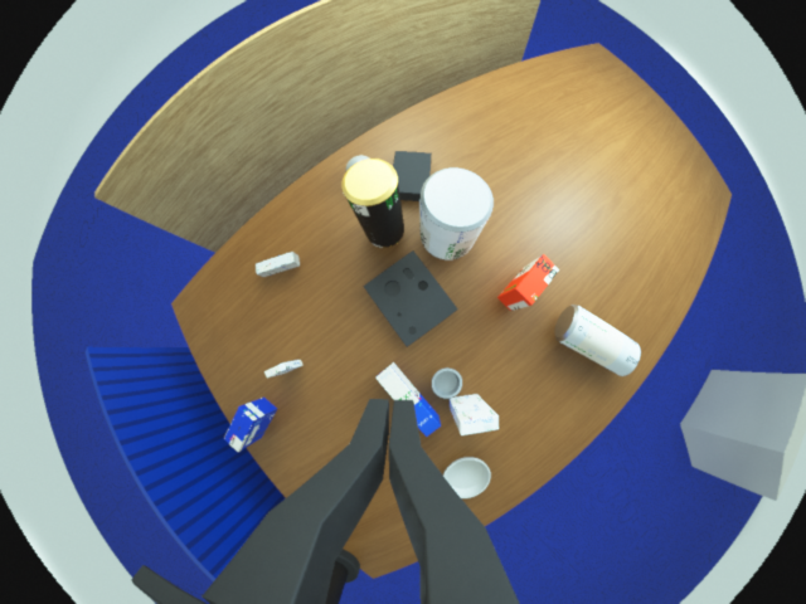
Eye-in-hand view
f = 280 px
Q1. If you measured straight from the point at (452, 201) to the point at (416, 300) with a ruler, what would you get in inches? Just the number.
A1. 5.3

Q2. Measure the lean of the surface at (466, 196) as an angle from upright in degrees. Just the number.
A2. 90

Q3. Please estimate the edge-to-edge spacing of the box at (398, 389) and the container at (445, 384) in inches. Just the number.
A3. 0.7

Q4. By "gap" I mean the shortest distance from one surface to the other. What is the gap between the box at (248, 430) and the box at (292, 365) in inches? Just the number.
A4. 2.1

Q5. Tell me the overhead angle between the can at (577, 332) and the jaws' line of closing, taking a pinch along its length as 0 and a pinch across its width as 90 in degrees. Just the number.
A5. 26

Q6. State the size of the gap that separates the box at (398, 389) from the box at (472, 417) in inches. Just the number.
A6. 0.7

